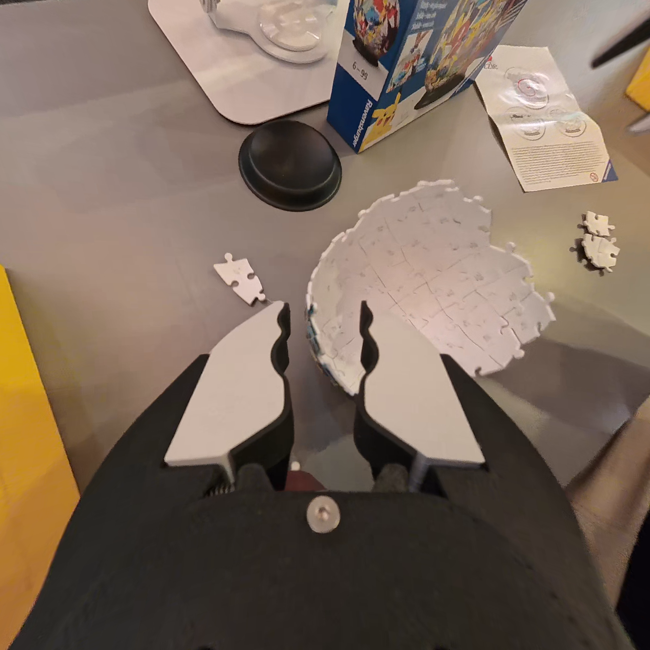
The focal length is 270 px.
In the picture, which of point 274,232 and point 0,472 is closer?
point 0,472

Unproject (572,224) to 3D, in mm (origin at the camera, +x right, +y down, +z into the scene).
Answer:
(269, -109, 297)

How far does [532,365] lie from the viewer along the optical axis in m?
0.244

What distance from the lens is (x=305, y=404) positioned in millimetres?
199

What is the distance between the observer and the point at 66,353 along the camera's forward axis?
0.177 m

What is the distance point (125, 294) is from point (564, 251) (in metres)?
0.406

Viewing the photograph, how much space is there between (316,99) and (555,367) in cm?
33.7

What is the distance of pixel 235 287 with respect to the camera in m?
0.207

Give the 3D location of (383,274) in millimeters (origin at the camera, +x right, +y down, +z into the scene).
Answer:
(39, -34, 182)

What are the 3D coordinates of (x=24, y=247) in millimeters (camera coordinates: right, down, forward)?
(-205, -53, 186)

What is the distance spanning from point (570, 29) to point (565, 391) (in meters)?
0.521

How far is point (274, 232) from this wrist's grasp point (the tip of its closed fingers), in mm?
115

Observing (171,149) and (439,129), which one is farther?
(439,129)

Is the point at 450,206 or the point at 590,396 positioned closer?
the point at 450,206

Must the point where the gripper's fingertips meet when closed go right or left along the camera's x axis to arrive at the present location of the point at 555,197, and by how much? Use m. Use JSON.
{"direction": "right", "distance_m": 0.254}

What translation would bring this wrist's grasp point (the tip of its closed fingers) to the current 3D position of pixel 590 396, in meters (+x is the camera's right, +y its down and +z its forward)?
(0.241, 0.075, 0.105)

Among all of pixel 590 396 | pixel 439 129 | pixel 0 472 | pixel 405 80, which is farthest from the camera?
pixel 439 129

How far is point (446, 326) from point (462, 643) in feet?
0.558

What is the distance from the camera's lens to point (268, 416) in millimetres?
71

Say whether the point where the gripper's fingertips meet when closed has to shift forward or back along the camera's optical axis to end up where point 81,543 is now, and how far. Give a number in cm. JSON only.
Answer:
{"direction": "back", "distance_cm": 9.4}

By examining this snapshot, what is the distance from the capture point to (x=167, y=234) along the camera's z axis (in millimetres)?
208

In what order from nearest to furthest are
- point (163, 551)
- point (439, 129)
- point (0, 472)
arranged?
point (163, 551) → point (0, 472) → point (439, 129)

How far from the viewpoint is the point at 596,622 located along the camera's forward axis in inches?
1.60

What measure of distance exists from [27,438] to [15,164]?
7.81 inches

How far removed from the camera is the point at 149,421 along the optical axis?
0.229 feet

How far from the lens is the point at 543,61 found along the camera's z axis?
35.7cm

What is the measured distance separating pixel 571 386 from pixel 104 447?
0.368m
